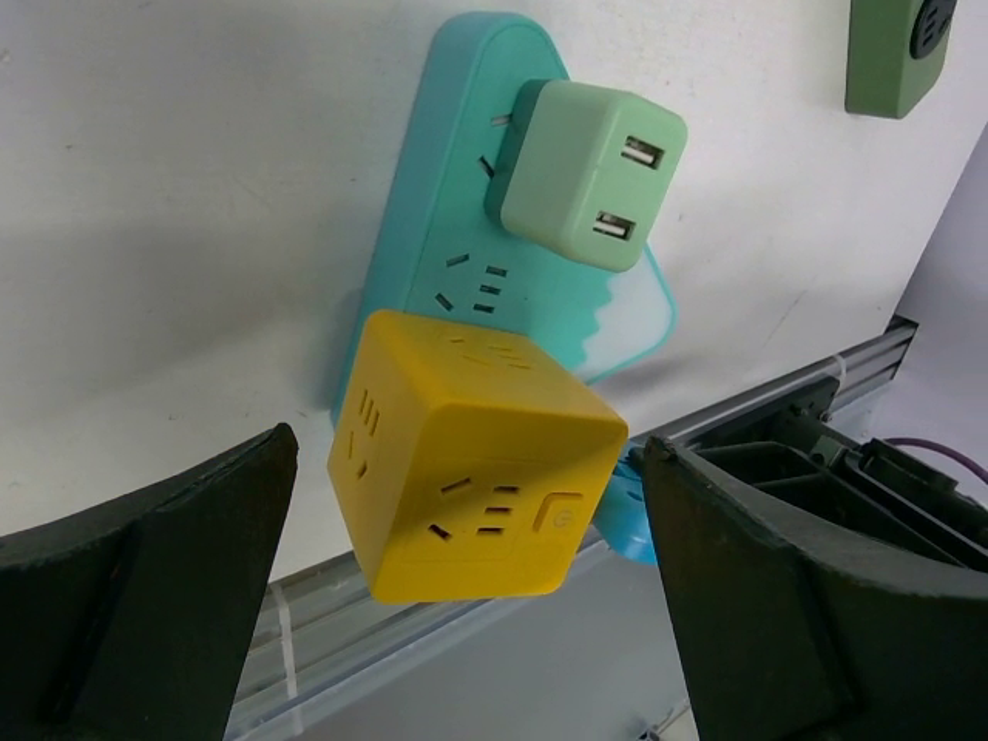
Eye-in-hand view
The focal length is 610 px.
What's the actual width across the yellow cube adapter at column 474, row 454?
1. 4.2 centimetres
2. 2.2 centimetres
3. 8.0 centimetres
3.
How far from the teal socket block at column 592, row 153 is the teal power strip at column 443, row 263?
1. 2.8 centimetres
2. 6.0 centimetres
2.
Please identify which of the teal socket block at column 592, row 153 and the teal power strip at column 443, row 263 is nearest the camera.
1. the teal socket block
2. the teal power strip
1.
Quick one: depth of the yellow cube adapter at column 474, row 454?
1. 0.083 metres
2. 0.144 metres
2.
